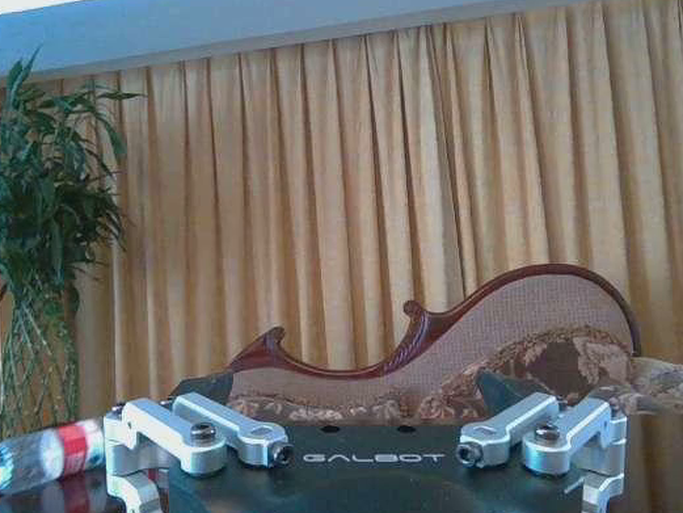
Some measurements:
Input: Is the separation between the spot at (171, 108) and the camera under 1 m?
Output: nope
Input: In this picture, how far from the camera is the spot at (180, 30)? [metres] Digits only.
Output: 2.39
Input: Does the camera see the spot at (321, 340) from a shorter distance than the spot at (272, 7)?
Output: nope
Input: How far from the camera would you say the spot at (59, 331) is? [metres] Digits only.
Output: 2.18
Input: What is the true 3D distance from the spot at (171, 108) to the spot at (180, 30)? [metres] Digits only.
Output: 0.53
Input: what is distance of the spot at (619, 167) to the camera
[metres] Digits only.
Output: 2.46
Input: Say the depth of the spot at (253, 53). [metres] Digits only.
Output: 2.77
